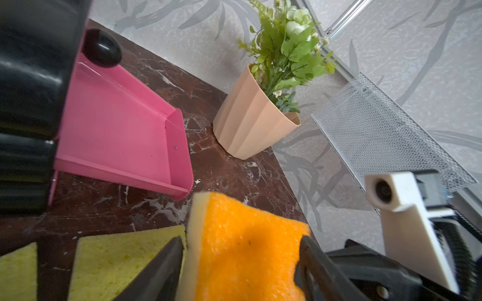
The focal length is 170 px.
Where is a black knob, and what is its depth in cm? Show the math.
Pixel: (101, 49)
Edge pixels: (99, 66), (106, 32)
Apparent span = sqrt((106 - 99)^2 + (66 - 32)^2) = 35 px
Actual span ≈ 3.0 cm
Depth = focal length * actual span / apparent span = 170 * 3.0 / 35 = 14.6 cm
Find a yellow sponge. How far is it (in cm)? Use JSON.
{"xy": [113, 257], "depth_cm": 18.7}
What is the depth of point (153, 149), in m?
0.276
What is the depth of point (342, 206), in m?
0.579
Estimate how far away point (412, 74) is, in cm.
51.0
